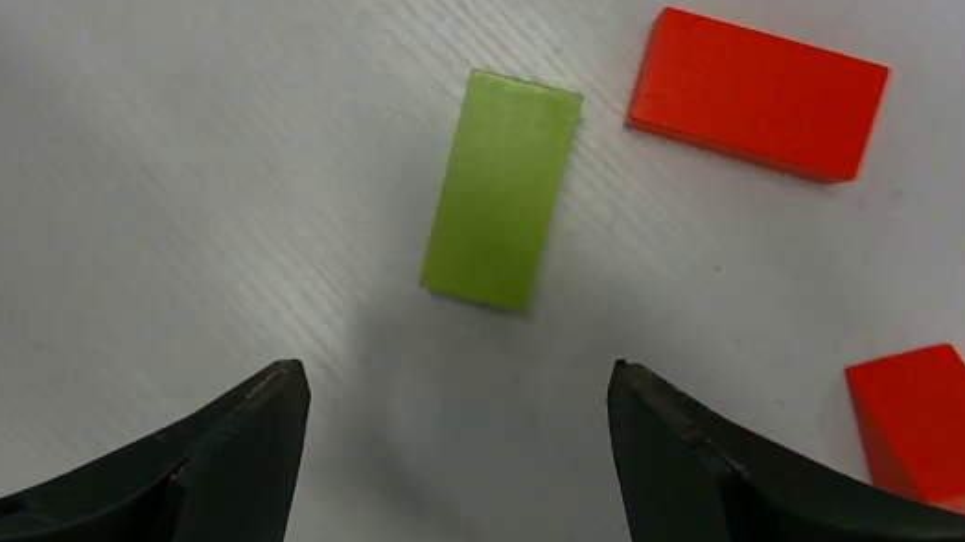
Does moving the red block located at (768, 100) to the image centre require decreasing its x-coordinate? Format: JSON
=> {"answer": "yes"}
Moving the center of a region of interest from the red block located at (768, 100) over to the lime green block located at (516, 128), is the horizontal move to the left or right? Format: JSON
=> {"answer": "left"}
